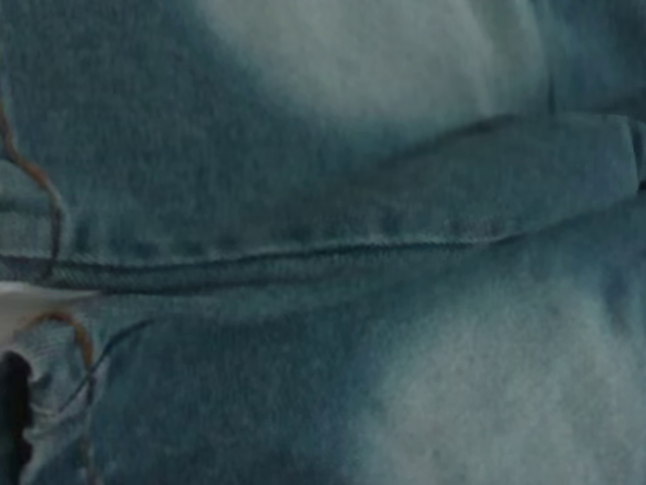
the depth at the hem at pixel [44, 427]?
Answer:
Roughly 0.183 m.
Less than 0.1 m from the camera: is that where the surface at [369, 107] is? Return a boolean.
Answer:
False
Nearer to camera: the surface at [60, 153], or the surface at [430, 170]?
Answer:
the surface at [60, 153]
